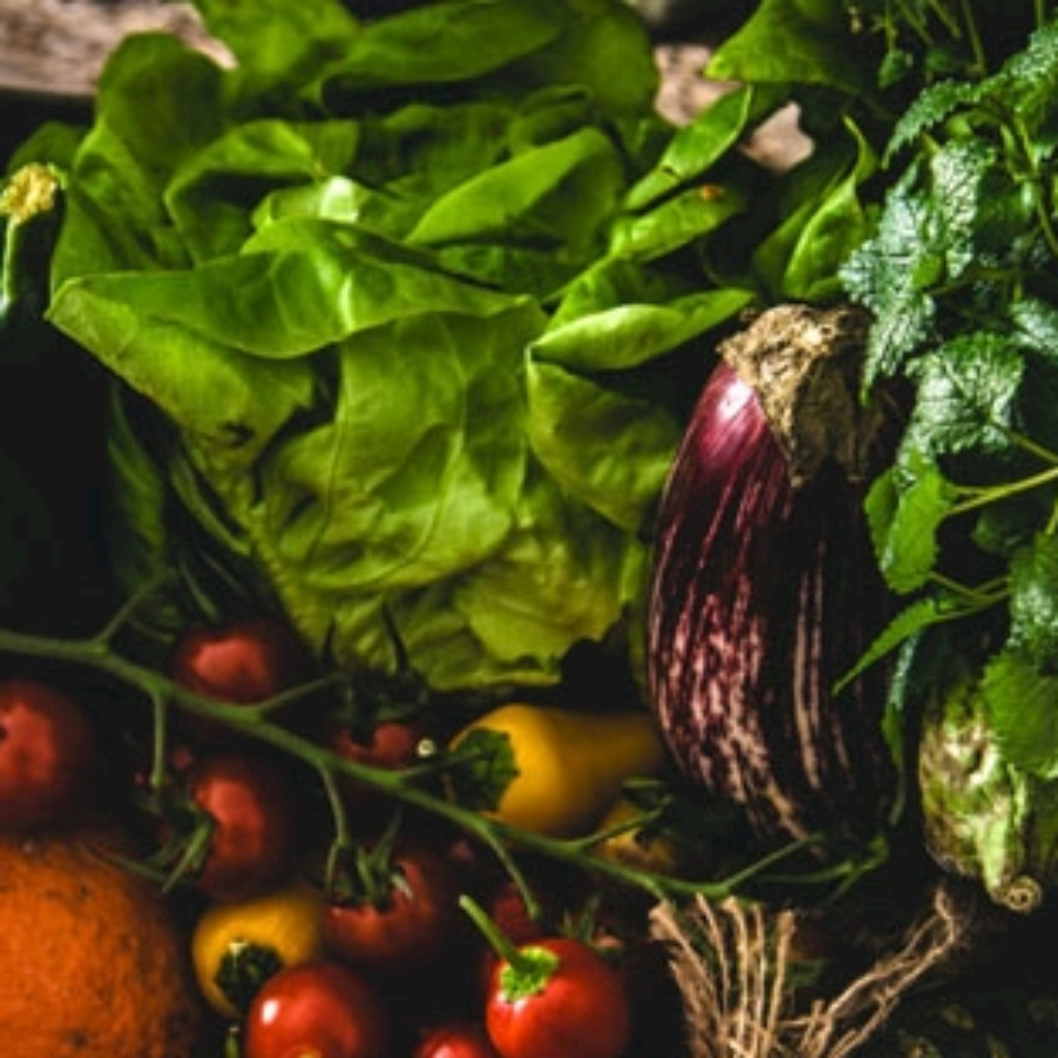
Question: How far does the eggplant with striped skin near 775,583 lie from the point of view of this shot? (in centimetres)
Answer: approx. 100.0 cm

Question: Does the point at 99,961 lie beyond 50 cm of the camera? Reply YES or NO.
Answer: YES

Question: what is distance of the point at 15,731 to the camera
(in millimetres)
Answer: approx. 1078 mm

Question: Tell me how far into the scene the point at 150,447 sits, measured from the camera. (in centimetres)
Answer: approx. 110.5 cm

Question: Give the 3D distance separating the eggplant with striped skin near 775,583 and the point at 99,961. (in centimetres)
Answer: approx. 23.3 cm

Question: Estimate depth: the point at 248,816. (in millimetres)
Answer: approx. 1090 mm

